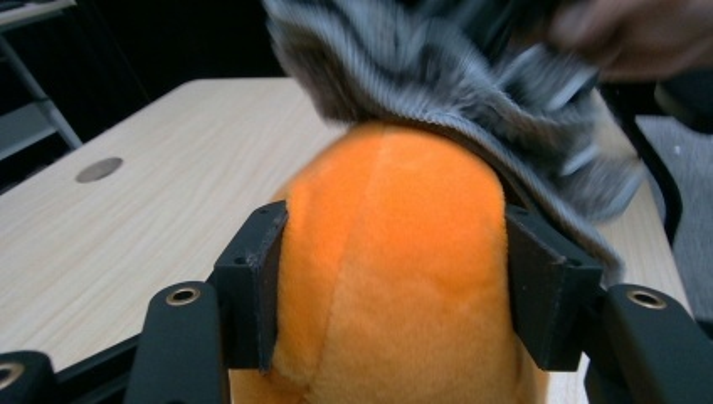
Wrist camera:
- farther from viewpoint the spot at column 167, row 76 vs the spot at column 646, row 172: spot at column 167, row 76
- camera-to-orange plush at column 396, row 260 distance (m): 0.078
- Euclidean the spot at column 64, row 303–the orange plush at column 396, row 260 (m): 0.287
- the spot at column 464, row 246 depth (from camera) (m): 0.082
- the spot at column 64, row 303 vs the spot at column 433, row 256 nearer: spot at column 433, row 256
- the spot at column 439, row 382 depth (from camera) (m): 0.071
